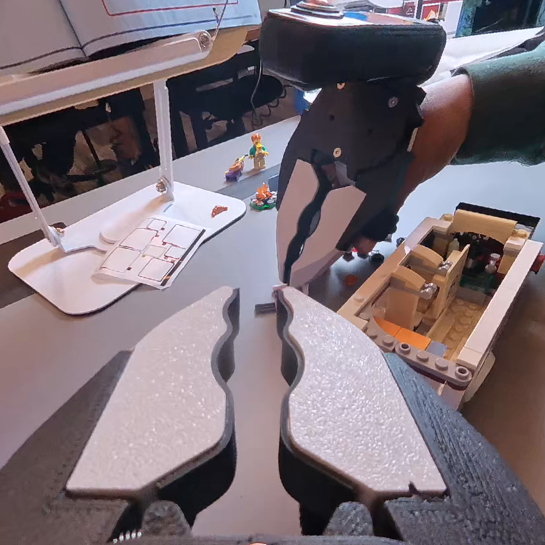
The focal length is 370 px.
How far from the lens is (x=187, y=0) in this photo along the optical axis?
31.8cm

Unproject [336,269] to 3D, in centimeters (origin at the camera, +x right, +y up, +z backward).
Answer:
(5.5, 0.0, -32.2)

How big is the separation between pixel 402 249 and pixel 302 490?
0.17m

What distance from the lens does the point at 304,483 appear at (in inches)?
2.65

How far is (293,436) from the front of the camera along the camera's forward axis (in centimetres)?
6.9

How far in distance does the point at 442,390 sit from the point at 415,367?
0.047ft

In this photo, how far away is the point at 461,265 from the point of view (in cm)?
22.4

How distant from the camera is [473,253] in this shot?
235 millimetres

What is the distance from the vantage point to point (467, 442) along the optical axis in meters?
0.07

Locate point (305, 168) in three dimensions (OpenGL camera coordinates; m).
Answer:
(0.023, 0.072, -0.276)

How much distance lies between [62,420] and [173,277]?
0.27m

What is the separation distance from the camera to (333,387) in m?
0.08

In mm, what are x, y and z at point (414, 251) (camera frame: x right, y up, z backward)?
(81, 10, -217)

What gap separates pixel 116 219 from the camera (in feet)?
1.37

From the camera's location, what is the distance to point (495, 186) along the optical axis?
1.339ft
